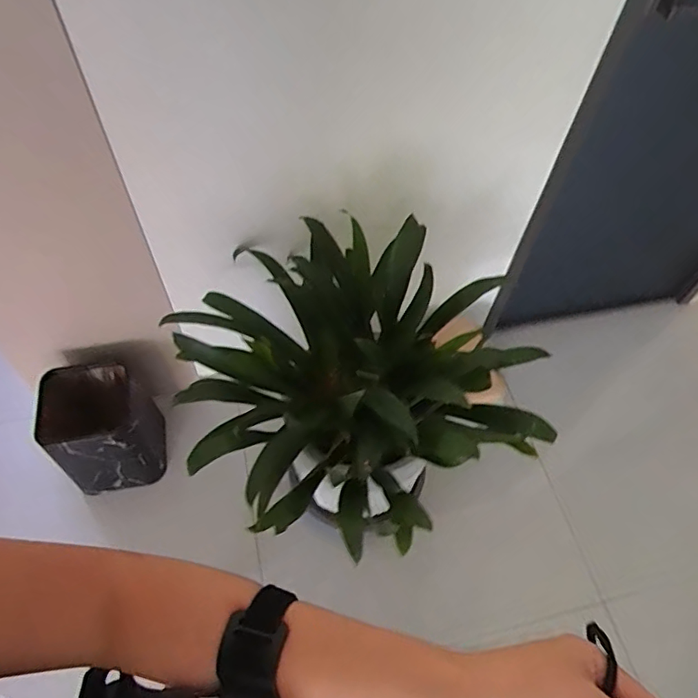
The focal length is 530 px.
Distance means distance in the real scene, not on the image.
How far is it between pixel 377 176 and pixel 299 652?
88.4 cm

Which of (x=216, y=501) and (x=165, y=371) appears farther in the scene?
(x=216, y=501)

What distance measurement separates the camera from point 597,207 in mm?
1500

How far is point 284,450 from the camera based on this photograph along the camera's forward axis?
0.884m

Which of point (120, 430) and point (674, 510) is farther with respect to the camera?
point (674, 510)

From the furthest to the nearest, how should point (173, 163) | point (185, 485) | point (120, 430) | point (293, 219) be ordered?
1. point (185, 485)
2. point (120, 430)
3. point (293, 219)
4. point (173, 163)

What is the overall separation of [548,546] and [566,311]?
3.200ft

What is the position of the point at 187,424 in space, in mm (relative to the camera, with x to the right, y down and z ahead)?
(-416, 193, 1376)

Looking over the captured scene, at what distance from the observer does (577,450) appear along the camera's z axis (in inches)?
80.34

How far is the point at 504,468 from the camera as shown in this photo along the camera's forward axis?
2169 mm

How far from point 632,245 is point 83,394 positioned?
154.9 centimetres

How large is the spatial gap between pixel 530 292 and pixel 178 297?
1.062m

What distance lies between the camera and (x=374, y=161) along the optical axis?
3.219 ft

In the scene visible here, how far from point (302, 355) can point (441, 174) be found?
0.469m

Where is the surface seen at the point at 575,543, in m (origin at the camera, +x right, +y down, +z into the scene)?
(0.875, 0.752, 2.063)

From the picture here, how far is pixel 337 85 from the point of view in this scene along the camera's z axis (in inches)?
28.95

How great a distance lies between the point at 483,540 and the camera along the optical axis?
220.1cm

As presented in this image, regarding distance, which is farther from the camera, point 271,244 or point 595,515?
point 595,515

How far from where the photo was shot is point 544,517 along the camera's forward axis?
2.119 m

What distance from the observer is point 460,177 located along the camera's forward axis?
3.687 feet

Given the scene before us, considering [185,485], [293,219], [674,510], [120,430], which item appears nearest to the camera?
[293,219]

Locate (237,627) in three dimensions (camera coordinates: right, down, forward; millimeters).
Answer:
(-64, 159, 306)

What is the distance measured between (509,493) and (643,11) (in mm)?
1713
